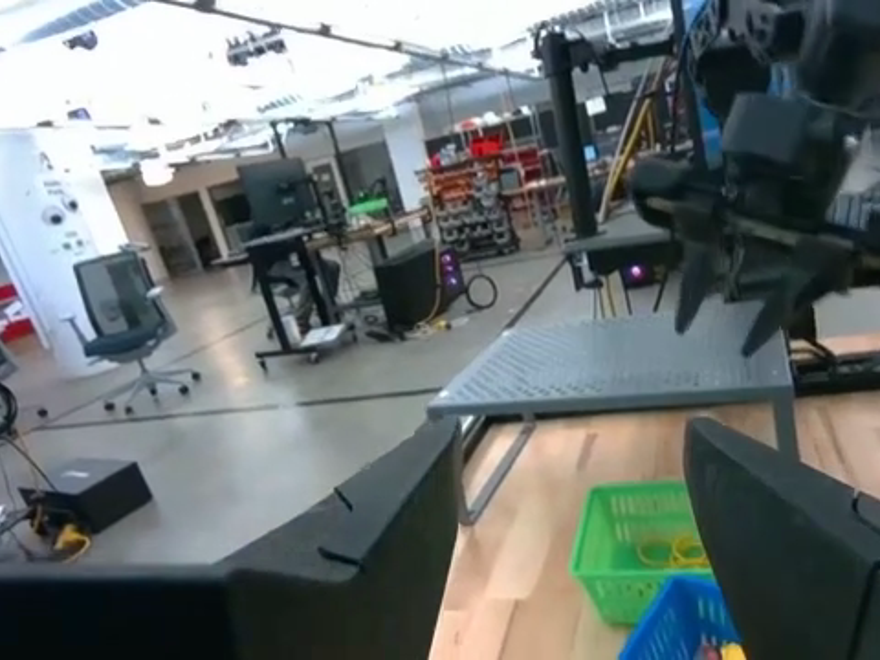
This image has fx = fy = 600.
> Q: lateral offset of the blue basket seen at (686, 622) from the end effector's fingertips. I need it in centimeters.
Something like 9.6 centimeters to the right.
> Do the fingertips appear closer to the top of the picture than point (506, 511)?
Yes.
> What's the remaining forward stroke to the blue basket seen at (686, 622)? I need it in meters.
Close to 0.200 meters.
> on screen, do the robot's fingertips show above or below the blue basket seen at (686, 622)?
In the frame, the robot's fingertips are above the blue basket seen at (686, 622).
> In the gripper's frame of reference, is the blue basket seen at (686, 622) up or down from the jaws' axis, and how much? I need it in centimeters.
Go 24.9 centimeters down.
